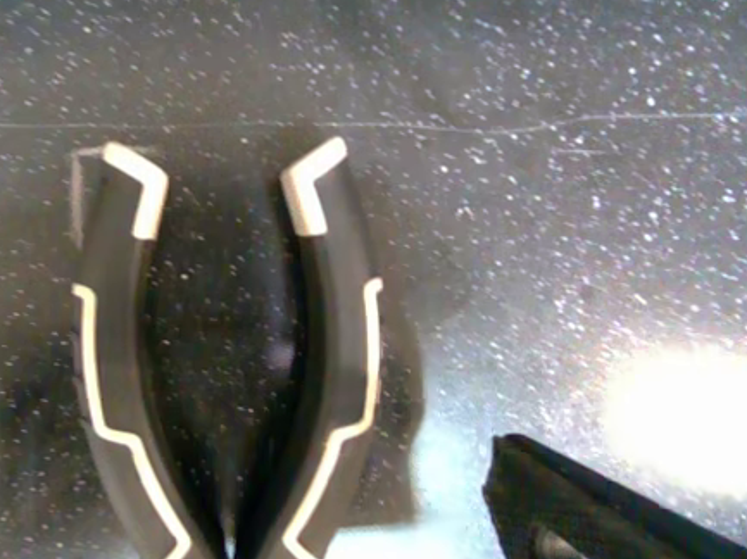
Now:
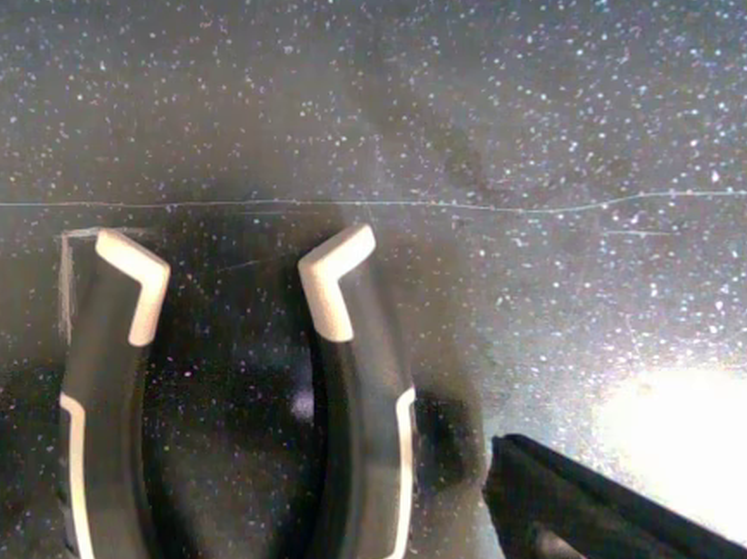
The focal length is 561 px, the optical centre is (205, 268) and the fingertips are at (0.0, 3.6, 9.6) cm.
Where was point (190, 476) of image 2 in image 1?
[188, 367]
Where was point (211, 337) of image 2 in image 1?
[204, 243]
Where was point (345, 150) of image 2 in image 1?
[323, 77]
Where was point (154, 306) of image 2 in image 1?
[155, 206]
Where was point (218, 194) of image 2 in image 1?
[210, 116]
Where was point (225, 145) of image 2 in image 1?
[216, 73]
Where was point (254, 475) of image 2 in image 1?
[244, 366]
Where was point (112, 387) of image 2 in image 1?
[120, 275]
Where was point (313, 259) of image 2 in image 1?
[291, 166]
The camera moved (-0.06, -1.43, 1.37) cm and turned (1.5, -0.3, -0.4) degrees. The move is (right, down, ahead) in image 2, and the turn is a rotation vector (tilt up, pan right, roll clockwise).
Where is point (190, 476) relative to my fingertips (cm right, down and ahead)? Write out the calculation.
In image 1: (188, 367)
Lens distortion: small
Without the rotation = (188, 367) rotated by (-1.5, 0.3, 0.4) degrees = (190, 382)
Shift in y = 382 - 476 = -94 px
Pixels from centre = 382 - 268 = 114 px
Depth = (focal length · move down - pixels from centre · move ahead) / shift = (561 · (-1.43) - 114 · 1.37) / (-94) = (-802.23 - 156.18) / (-94) = -958.41 / (-94) = 10.2 cm
Right of the camera = (x - centre x) · depth / focal length = (190 - 205) · 10.2 / 561 = -0.3 cm
Down from the camera = (y - centre y) · depth / focal length = (476 - 268) · 10.2 / 561 = 3.8 cm
From the fingertips = (right, down, depth) - fingertips = (-0.3, 3.8, 10.2) - (0.0, 3.6, 9.6) = (-0.3, 0.2, 0.6) cm
Is that point where the fingertips would close? yes
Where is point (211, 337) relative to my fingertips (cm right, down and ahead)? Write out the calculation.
In image 1: (204, 243)
Lens distortion: small
Without the rotation = (204, 243) rotated by (-1.5, 0.3, 0.4) degrees = (207, 258)
Shift in y = 258 - 337 = -79 px
Pixels from centre = 258 - 268 = -10 px
Depth = (focal length · move down - pixels from centre · move ahead) / shift = (561 · (-1.43) - (-10) · 1.37) / (-79) = (-802.23 - (-13.7)) / (-79) = -788.53 / (-79) = 10.0 cm
Right of the camera = (x - centre x) · depth / focal length = (211 - 205) · 10.0 / 561 = 0.1 cm
Down from the camera = (y - centre y) · depth / focal length = (337 - 268) · 10.0 / 561 = 1.2 cm
From the fingertips = (right, down, depth) - fingertips = (0.1, 1.2, 10.0) - (0.0, 3.6, 9.6) = (0.1, -2.4, 0.4) cm
Is that point where the fingertips would close? no
